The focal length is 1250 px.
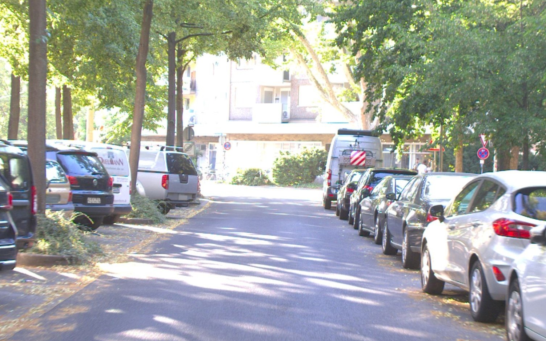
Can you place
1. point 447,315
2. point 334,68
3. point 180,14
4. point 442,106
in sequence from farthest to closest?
point 334,68 > point 180,14 > point 442,106 > point 447,315

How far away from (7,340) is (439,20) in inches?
847

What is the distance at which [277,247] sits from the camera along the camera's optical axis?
2122 centimetres

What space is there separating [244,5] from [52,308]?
93.8 ft

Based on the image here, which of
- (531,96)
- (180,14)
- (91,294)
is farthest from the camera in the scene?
(180,14)

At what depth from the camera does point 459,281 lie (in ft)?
47.2

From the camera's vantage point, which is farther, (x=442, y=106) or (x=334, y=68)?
(x=334, y=68)

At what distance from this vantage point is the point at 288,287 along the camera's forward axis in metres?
14.7

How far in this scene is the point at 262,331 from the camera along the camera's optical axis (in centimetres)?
1084

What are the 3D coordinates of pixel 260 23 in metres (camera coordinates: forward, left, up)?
(39.87, 0.39, 4.68)

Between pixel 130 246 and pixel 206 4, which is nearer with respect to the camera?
pixel 130 246

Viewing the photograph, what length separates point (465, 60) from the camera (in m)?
29.1

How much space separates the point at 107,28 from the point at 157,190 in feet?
22.7

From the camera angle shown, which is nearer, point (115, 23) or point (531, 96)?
point (531, 96)

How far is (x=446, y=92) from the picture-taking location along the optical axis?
28.6m

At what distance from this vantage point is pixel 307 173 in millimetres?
75224

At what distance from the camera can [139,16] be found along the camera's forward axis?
121 ft

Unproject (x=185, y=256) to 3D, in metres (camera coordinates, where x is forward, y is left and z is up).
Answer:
(19.00, 1.33, -1.31)

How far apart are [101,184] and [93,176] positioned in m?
0.27

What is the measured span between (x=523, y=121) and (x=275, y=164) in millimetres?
51381

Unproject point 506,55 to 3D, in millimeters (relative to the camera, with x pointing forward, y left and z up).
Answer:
(28551, -5342, 2613)

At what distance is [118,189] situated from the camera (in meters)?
24.2

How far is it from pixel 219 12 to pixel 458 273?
2729 centimetres
